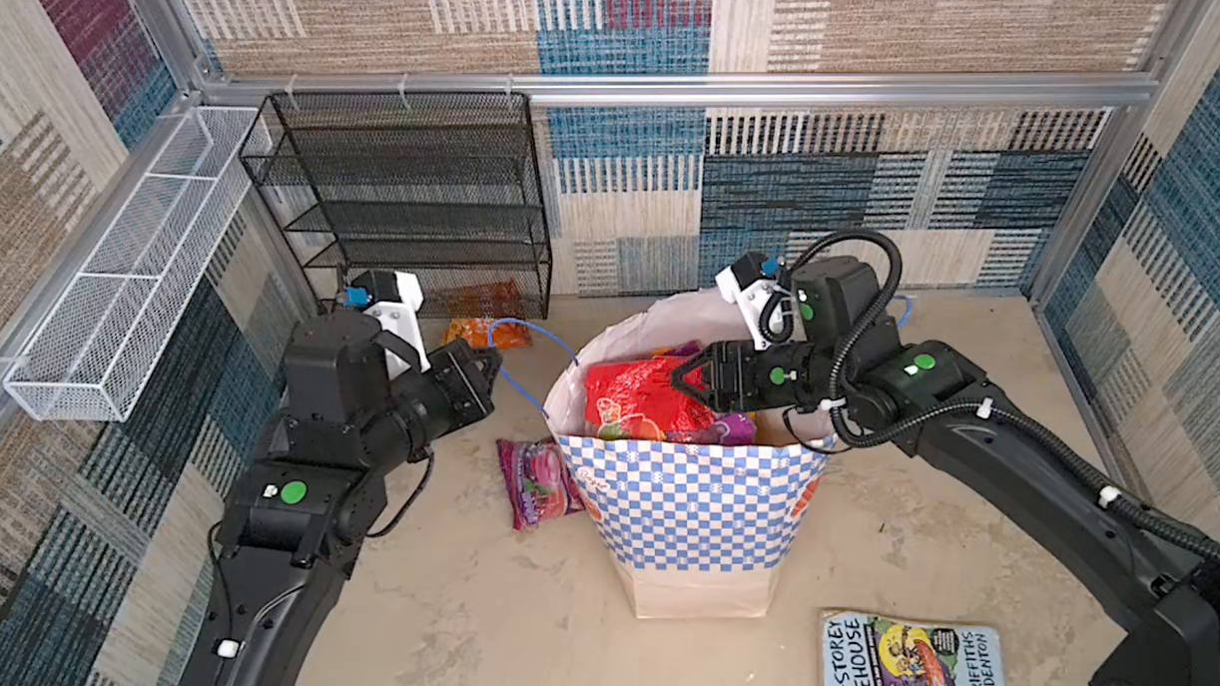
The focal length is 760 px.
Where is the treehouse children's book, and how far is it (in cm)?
(887, 677), 83.1 cm
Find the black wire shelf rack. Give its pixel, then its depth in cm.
(445, 189), 111.7 cm
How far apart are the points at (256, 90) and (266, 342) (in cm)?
37.1
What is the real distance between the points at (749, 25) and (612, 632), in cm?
75.6
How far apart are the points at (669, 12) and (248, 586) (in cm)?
78.4
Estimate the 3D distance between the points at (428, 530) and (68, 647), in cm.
37.3
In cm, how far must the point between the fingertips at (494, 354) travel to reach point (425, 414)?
13.3
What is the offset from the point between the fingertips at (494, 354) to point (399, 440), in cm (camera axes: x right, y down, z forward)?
-4.2, 6.8, -14.5
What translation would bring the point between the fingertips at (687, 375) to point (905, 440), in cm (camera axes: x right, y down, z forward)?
15.7, 4.9, -20.1
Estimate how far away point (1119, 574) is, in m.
0.468
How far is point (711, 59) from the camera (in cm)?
97.3
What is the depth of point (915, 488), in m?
1.019
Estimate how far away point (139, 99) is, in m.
0.865
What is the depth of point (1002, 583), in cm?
93.6
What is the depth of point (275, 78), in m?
0.950
